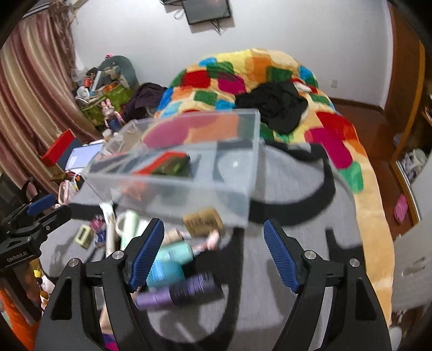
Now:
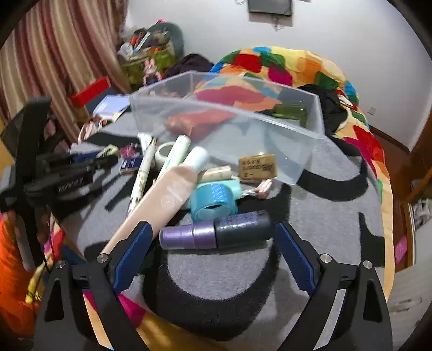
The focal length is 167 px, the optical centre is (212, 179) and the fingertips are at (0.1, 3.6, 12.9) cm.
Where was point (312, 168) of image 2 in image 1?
[266, 196]
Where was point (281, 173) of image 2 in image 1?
[229, 217]
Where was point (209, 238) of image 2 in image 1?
[169, 303]
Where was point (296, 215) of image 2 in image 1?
[251, 257]
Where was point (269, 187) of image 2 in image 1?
[216, 241]
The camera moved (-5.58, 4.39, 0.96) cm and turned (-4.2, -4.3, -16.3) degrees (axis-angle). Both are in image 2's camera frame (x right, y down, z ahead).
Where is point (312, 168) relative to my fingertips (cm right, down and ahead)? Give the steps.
In image 1: (266, 196)
Lens distortion: too large to triangulate
Depth ~ 19.7 cm
Right of the camera ~ 13.5 cm
Down from the camera ~ -1.4 cm
From the fingertips = (right, down, depth) - fingertips = (13.5, -1.4, 19.7) - (0.1, 3.6, 12.9) = (13.4, -5.0, 6.8) cm
Is that point where the fingertips would close? no
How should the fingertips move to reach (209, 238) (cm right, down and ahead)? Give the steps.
In image 1: (169, 303)
Lens distortion: too large to triangulate
Depth ~ 11.7 cm
Right of the camera ~ -0.2 cm
Down from the camera ~ 4.3 cm
From the fingertips = (right, down, depth) - fingertips = (-0.2, 4.3, 11.7) - (0.1, 3.6, 12.9) = (-0.3, 0.7, -1.2) cm
Is that point where the fingertips would close? yes
